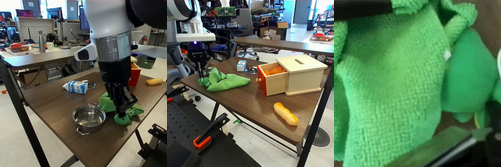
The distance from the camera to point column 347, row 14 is 179 mm.
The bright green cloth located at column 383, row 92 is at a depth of 184 mm.
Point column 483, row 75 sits 176 mm from the camera.
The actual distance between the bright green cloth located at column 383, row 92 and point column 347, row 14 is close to 46 mm.
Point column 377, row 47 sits 199 mm from the camera.
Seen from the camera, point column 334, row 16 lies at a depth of 178 mm.
